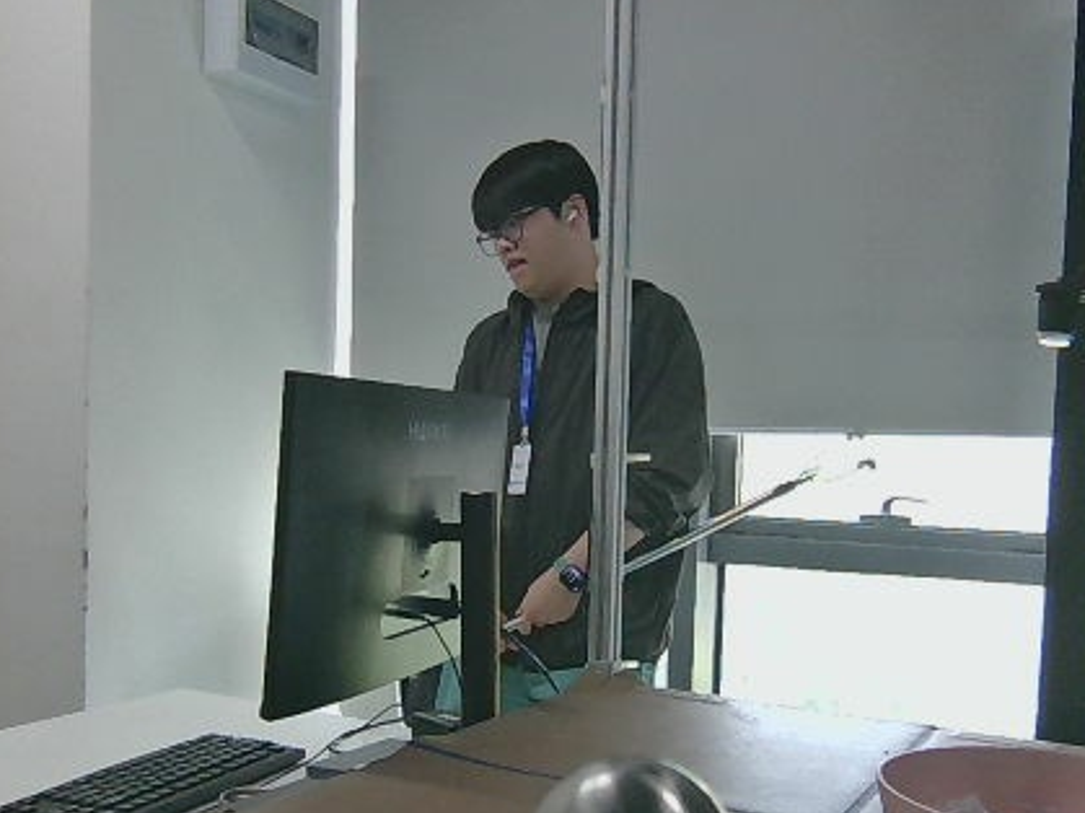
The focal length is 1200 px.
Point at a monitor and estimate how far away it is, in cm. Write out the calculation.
Position in the image: (389, 469)
Edges: (380, 684), (393, 384)
Size in the image = √((393 - 380)² + (684 - 384)²) = 300 px
True size ≈ 31.1 cm
Depth = focal length × true size / size in the image = 1200 × 31.1 / 300 = 124.4 cm
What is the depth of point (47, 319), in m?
2.301
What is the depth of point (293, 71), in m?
2.668
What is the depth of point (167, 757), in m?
1.375
